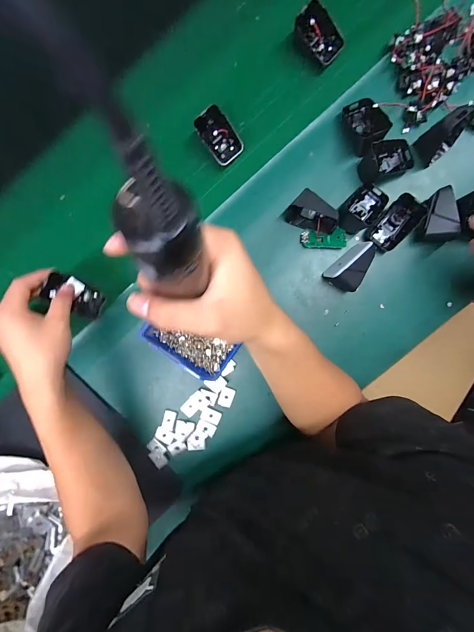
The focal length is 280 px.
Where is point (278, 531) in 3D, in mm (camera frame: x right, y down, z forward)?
(33, 168, 217)

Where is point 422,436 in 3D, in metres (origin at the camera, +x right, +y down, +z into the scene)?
(0.150, 0.098, 0.227)

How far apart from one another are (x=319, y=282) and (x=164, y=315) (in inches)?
11.64

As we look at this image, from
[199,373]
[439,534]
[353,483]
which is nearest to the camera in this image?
[439,534]

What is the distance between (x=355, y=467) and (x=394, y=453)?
0.108 ft

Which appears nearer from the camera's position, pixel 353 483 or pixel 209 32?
pixel 353 483

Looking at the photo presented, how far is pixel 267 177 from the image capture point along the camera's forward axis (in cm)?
43.0

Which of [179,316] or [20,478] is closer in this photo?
[179,316]

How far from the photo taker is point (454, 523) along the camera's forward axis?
161mm

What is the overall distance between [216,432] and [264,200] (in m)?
0.361

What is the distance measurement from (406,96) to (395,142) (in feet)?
0.199

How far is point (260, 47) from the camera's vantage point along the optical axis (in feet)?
1.424

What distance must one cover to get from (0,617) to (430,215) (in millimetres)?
828

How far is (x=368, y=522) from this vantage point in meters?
0.188

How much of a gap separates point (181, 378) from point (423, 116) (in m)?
0.503

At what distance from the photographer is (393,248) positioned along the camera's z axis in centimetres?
40.6

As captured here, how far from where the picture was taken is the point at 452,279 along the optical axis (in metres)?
0.401

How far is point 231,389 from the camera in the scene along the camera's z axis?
429mm

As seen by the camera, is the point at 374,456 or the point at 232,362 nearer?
the point at 374,456

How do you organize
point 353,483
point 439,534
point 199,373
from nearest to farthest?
point 439,534 < point 353,483 < point 199,373

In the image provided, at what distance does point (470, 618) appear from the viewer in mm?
135

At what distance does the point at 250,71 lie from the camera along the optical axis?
17.37 inches

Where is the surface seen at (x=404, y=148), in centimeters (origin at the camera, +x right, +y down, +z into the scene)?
(23.1, -23.2, 40.2)
